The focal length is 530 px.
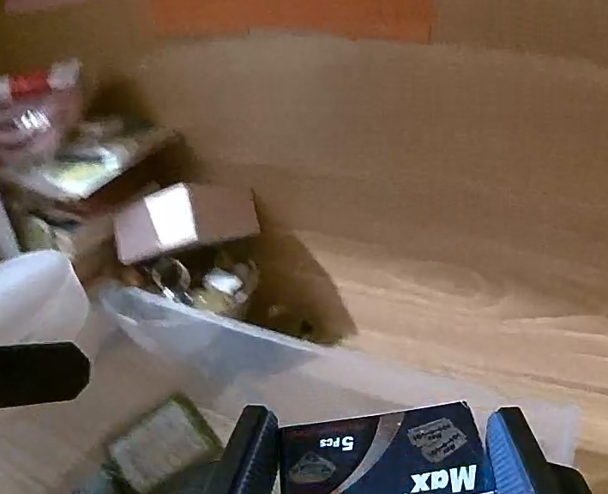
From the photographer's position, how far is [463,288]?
333 mm

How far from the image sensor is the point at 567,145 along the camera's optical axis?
10.59 inches

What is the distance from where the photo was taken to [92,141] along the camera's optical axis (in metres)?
0.344

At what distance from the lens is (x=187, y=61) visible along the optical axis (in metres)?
0.356

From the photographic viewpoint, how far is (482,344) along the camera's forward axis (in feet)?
1.118

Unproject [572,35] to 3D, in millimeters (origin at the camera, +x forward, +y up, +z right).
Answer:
(243, 118, 139)

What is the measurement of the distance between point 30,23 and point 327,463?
46.3cm

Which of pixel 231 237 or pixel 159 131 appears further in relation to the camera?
pixel 159 131

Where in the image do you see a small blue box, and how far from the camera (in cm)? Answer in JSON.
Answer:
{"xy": [385, 477], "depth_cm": 10.8}

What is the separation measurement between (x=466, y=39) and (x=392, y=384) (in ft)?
0.624

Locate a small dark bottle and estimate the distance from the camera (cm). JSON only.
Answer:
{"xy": [147, 460], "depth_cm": 22.9}

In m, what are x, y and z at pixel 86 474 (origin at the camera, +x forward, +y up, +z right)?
(0.268, -0.126, -0.130)

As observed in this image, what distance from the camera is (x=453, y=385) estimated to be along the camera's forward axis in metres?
0.226

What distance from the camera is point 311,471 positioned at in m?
0.111

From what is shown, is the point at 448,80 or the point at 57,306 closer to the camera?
the point at 57,306

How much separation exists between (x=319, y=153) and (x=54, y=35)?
0.267 m

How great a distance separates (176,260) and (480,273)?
19.5cm

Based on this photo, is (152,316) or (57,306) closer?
(57,306)

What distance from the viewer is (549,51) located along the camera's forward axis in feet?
0.830
